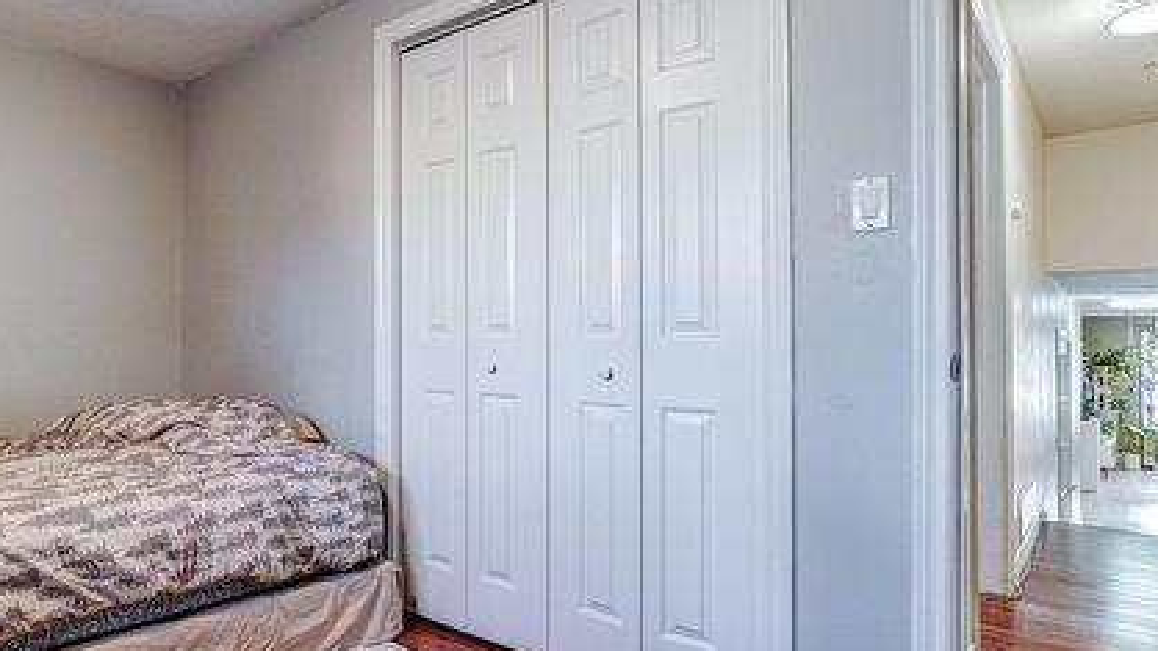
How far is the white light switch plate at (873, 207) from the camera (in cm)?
162.1
